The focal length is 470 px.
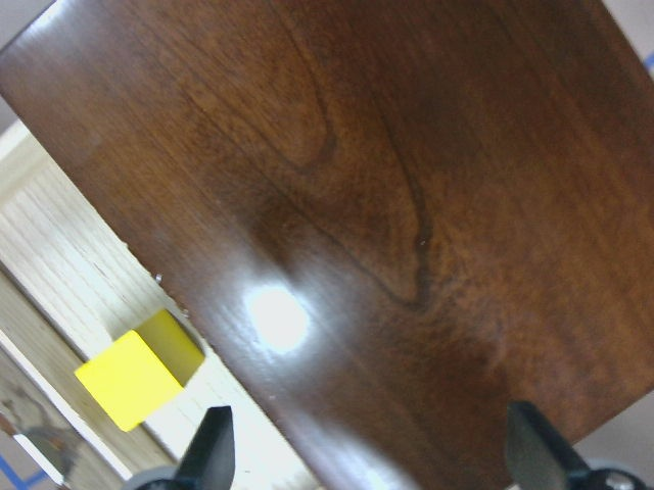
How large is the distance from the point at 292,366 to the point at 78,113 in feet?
0.546

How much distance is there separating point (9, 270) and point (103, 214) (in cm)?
20.1

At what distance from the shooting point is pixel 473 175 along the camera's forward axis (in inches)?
9.33

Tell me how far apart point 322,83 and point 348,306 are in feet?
0.372

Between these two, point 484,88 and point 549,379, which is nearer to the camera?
point 484,88

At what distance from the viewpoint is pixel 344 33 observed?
227 millimetres

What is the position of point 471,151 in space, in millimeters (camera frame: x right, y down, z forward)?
(70, -46, 235)

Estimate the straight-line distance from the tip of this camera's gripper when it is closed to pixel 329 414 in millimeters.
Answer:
100

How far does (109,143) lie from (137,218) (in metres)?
0.039

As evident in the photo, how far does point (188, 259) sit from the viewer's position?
24.3 cm

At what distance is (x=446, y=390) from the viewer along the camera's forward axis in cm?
25.2

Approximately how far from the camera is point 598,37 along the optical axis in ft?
0.750

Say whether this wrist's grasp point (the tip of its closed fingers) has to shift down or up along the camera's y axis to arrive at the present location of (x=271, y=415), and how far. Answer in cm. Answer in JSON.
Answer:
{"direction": "down", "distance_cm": 3.4}

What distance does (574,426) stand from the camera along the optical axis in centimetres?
25.4

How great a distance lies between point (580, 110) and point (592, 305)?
0.328 ft

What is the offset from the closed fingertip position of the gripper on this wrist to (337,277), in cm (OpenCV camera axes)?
(-0.9, -4.1, 8.4)

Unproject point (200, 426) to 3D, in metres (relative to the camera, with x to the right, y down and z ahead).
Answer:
(-0.037, 0.052, 0.134)

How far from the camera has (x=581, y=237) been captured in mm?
242

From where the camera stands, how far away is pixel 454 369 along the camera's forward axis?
25.1 cm

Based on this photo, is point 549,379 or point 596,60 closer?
point 596,60

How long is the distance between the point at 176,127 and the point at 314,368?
0.142 m

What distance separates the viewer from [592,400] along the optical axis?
0.829 ft

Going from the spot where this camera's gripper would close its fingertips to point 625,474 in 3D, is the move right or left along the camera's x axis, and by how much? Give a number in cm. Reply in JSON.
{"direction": "right", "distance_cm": 5.2}

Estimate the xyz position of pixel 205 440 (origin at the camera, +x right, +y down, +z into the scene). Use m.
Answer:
(-0.033, 0.052, 0.125)
